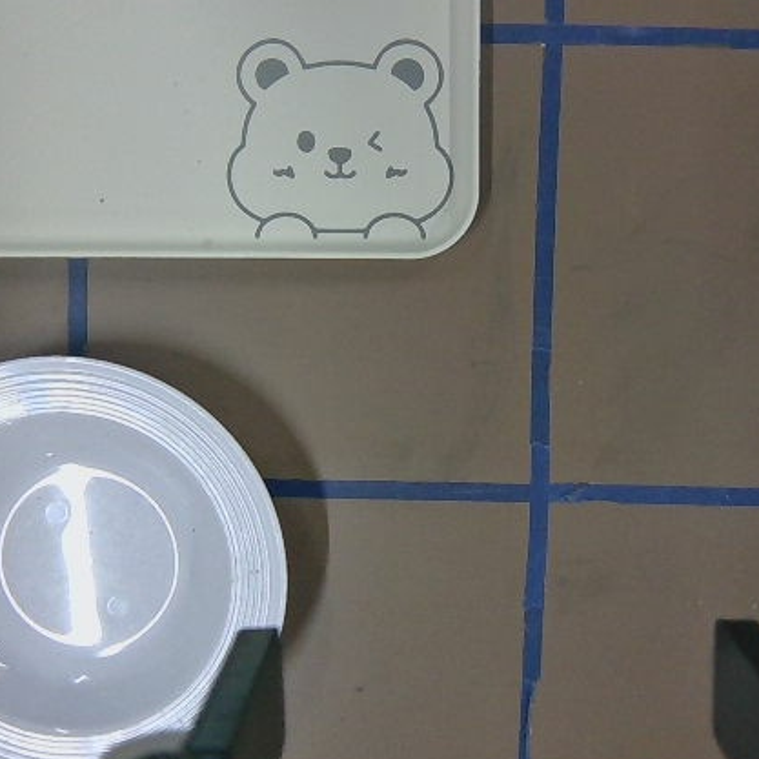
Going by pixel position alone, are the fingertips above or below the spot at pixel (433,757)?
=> above
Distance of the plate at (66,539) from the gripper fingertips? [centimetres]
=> 35.3 centimeters
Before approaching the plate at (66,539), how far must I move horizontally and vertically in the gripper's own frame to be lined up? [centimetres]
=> left: 20.5 centimeters; down: 7.4 centimeters
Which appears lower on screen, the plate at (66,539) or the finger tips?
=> the finger tips
